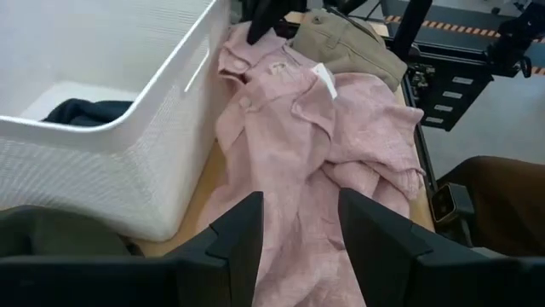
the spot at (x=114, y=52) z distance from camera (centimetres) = 45
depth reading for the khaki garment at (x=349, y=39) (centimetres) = 53
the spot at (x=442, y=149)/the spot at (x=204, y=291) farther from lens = spot at (x=442, y=149)
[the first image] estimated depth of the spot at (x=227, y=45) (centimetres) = 34
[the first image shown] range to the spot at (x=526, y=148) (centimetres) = 160
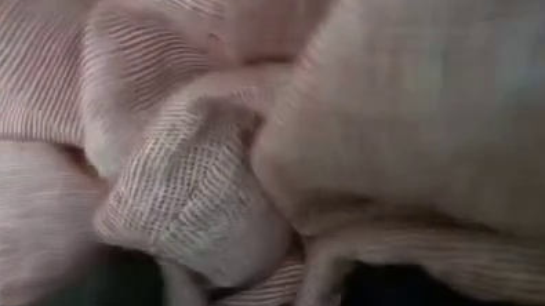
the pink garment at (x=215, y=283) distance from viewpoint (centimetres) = 8
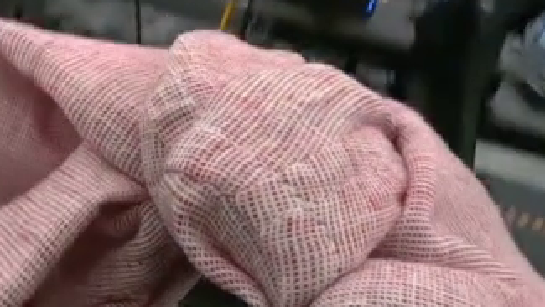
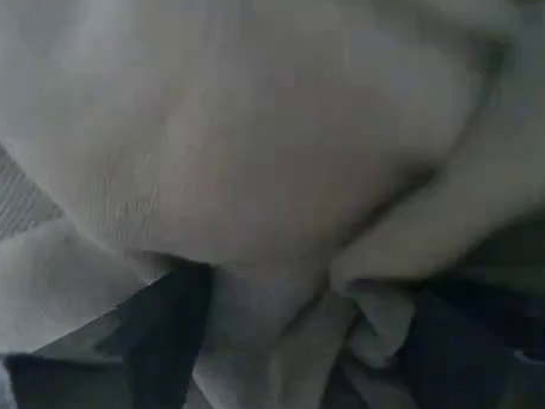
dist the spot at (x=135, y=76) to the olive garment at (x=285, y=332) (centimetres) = 7
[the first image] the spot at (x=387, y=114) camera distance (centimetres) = 41
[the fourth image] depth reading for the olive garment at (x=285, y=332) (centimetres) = 10
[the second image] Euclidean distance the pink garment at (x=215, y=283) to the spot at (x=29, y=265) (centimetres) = 4
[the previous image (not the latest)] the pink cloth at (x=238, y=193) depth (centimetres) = 8
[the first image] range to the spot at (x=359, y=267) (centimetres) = 8
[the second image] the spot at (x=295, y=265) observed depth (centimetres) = 8
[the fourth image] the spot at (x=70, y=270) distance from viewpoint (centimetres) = 10
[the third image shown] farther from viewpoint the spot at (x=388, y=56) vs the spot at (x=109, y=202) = spot at (x=388, y=56)
